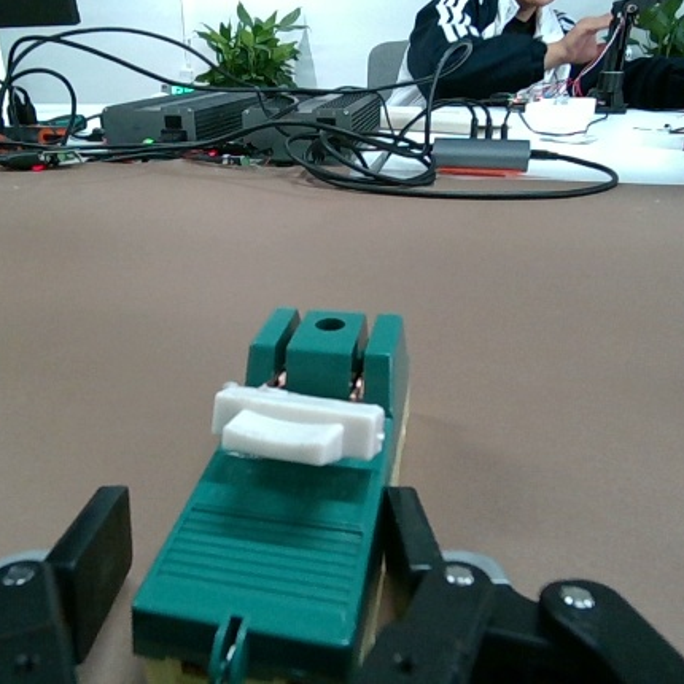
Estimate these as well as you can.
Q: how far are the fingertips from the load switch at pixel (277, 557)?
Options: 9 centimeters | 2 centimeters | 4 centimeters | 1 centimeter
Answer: 4 centimeters
